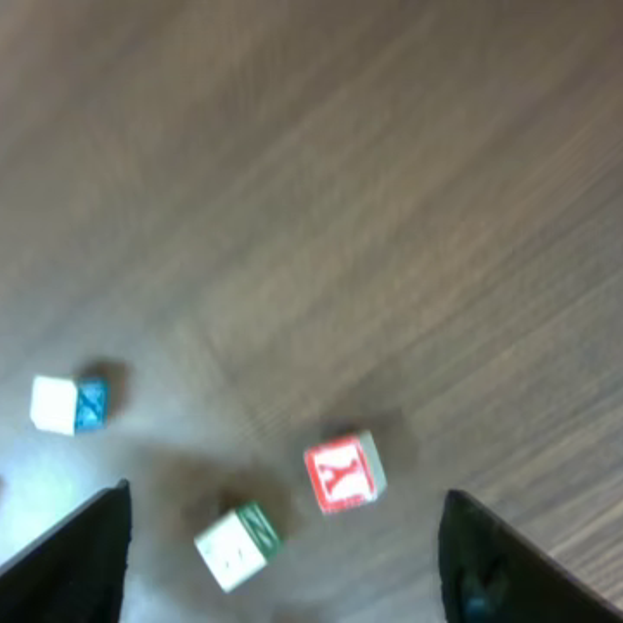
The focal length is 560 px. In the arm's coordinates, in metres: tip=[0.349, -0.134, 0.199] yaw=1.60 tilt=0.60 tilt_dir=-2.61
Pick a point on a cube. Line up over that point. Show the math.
Cube: at (239, 544)
Spot straight below the gripper: (412, 410)
Error right in the image ≈ -0.086 m
Error up in the image ≈ -0.070 m
Image right, in the arm's axes = (cos(yaw), sin(yaw)) = (cos(1.60), sin(1.60)) = (-0.029, 1.000)
Image up, in the arm's axes = (-sin(yaw), cos(yaw)) = (-1.000, -0.029)
Move = error right * image right + error up * image up = -0.086 * (-0.029, 1.000) + (-0.070) * (-1.000, -0.029) = (0.072, -0.084) m
Target = tip + move = (0.349, -0.134) + (0.072, -0.084) = (0.421, -0.218) m
Distance to move = sqrt(0.072^2 + (-0.084)^2) = 0.111 m
Lined up before the move (within 0.02 m)? 0.111 >= 0.02, so no
